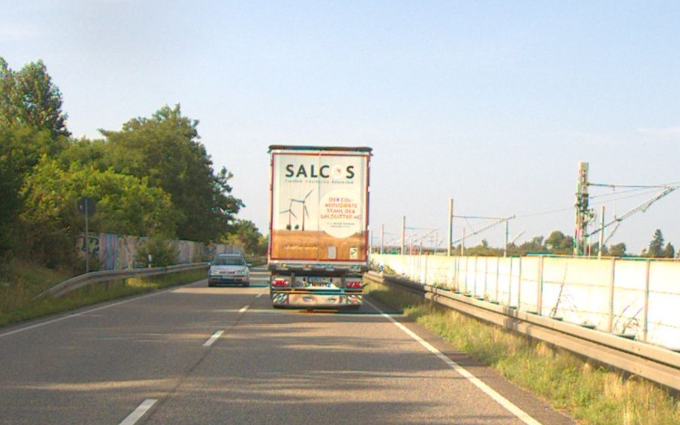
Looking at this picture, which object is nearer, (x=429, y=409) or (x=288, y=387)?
(x=429, y=409)

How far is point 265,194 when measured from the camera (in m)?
32.4

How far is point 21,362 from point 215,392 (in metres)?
4.52

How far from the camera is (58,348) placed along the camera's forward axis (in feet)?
66.9

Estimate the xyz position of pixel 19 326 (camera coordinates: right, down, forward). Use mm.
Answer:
(-6289, 2124, 25717)

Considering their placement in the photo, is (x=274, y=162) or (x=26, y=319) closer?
(x=26, y=319)

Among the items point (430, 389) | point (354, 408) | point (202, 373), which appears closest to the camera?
point (354, 408)

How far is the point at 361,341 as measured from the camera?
22.8m

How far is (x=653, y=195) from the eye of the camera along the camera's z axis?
2246 inches

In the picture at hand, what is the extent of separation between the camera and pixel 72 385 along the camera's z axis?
14886 mm

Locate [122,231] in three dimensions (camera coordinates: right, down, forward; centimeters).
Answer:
(-1027, 84, 6191)

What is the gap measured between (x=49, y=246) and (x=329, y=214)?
23.3m

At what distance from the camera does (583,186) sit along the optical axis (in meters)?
57.4

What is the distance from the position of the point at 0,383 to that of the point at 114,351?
4928 mm

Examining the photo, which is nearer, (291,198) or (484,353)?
(484,353)

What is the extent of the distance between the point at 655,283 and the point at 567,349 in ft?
95.0

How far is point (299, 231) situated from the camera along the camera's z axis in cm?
3235

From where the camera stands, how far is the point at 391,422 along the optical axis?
1190cm

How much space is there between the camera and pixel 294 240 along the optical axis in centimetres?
3254

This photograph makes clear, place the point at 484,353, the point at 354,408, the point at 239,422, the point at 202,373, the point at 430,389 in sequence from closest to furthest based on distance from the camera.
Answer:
1. the point at 239,422
2. the point at 354,408
3. the point at 430,389
4. the point at 202,373
5. the point at 484,353

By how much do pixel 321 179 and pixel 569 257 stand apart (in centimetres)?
2292

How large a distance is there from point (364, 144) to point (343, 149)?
549 mm

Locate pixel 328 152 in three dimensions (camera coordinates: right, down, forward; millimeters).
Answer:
(-271, -1408, 32517)
